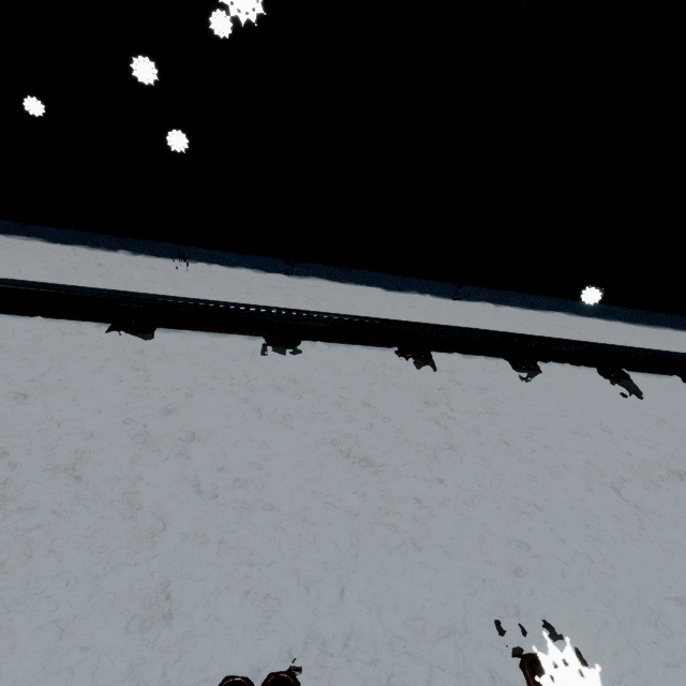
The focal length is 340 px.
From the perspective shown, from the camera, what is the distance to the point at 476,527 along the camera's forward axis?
4.87 feet

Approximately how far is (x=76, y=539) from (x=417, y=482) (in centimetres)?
135

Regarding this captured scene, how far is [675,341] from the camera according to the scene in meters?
3.85

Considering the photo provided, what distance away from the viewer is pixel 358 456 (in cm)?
172

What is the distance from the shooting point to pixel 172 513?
1.30 m

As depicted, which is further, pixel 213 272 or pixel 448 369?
pixel 213 272

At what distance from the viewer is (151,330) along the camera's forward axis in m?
2.18

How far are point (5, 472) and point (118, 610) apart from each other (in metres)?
0.74

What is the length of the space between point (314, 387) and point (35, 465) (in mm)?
1277

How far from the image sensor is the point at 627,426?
233 cm

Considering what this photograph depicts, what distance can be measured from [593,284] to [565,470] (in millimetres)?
4360

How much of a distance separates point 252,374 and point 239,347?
0.86ft

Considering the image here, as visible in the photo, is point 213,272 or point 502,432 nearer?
point 502,432

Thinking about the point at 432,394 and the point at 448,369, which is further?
the point at 448,369

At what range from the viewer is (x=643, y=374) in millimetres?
2975

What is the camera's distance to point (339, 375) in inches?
86.8

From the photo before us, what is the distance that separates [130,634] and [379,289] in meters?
3.18

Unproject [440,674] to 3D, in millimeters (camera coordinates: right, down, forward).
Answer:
(301, 1030, 1064)

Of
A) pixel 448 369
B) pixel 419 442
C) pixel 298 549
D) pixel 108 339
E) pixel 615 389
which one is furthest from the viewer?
pixel 615 389

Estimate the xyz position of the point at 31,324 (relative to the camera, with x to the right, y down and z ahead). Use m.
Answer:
(-1.83, -0.11, 2.01)

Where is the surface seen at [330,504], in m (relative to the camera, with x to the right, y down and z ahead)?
(-0.05, 0.68, 1.44)

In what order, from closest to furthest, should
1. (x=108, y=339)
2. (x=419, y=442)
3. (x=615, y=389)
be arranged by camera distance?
(x=419, y=442) < (x=108, y=339) < (x=615, y=389)

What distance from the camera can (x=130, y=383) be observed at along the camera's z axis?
1818 millimetres
